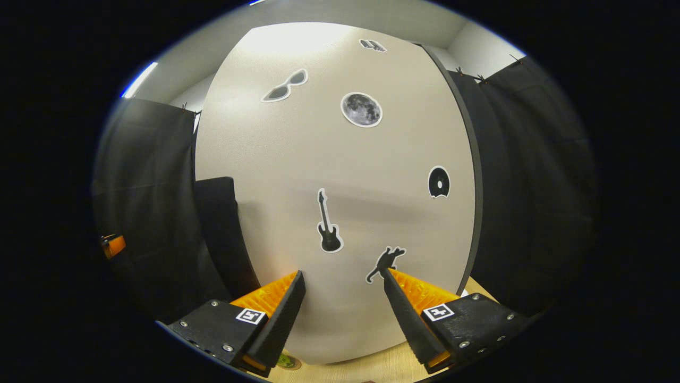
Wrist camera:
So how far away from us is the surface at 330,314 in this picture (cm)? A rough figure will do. 15 cm
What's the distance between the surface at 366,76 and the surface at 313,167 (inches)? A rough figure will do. 6 in
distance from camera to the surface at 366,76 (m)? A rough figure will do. 0.16 m
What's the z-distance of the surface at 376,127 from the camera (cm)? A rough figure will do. 16 cm
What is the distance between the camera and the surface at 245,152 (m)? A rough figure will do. 0.13 m
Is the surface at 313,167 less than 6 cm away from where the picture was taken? no
